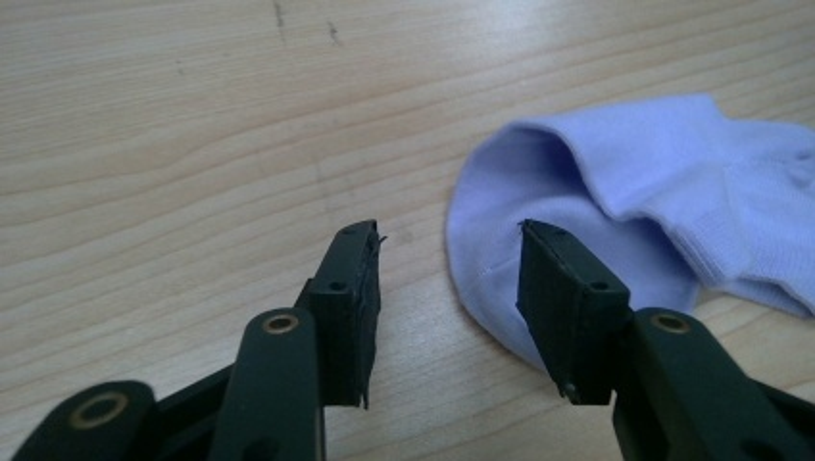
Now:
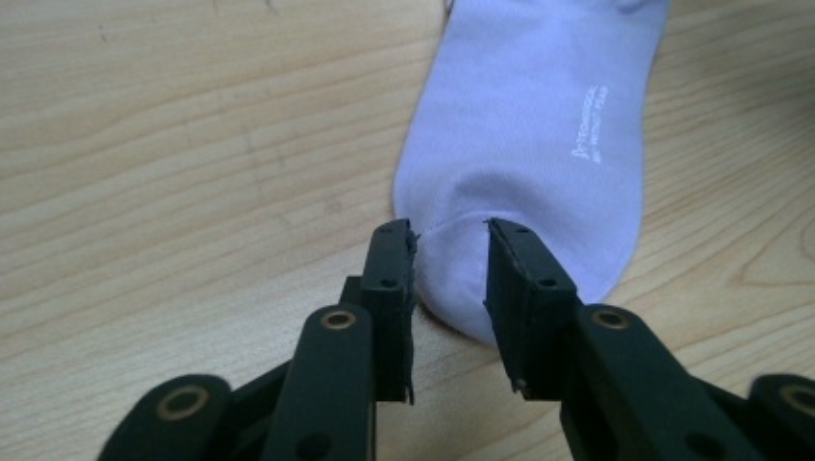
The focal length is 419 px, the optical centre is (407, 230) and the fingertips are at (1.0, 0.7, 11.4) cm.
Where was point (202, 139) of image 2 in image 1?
[274, 168]
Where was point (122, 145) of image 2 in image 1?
[198, 174]
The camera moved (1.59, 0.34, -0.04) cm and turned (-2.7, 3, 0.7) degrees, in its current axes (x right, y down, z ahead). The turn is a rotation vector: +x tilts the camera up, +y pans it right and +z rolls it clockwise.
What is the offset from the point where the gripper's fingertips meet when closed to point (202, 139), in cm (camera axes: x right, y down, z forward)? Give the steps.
Same point in image 1: (274, 168)
Lens distortion: small
With the camera's turn undone = (274, 168) rotated by (2.7, -3, -0.7) degrees = (247, 148)
Parallax in x = 247 - 202 = 45 px
Pixels from centre = 247 - 407 = -160 px
Depth = (focal length * move right - pixels from centre * move ahead) / parallax = (419 * 1.59 - (-160) * (-0.04)) / 45 = (666.21 - 6.4) / 45 = 659.81 / 45 = 14.7 cm
Right of the camera = (x - centre x) * depth / focal length = (202 - 407) * 14.7 / 419 = -7.2 cm
Down from the camera = (y - centre y) * depth / focal length = (139 - 230) * 14.7 / 419 = -3.2 cm
Offset = (right, down, depth) - fingertips = (-7.2, -3.2, 14.7) - (1.0, 0.7, 11.4) = (-8.2, -3.9, 3.3) cm
If I closed now, would that point be between the fingertips? no
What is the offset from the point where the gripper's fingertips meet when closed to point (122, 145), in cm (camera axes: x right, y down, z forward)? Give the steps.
Same point in image 1: (198, 174)
Lens distortion: small
With the camera's turn undone = (198, 174) rotated by (2.7, -3, -0.7) degrees = (167, 155)
Parallax in x = 167 - 122 = 45 px
Pixels from centre = 167 - 407 = -240 px
Depth = (focal length * move right - pixels from centre * move ahead) / parallax = (419 * 1.59 - (-240) * (-0.04)) / 45 = (666.21 - 9.6) / 45 = 656.61 / 45 = 14.6 cm
Right of the camera ~ -10.1 cm
Down from the camera ~ -3.0 cm
Offset = (right, down, depth) - fingertips = (-10.1, -3.0, 14.6) - (1.0, 0.7, 11.4) = (-11.1, -3.7, 3.2) cm
If I closed now, would that point be between the fingertips? no
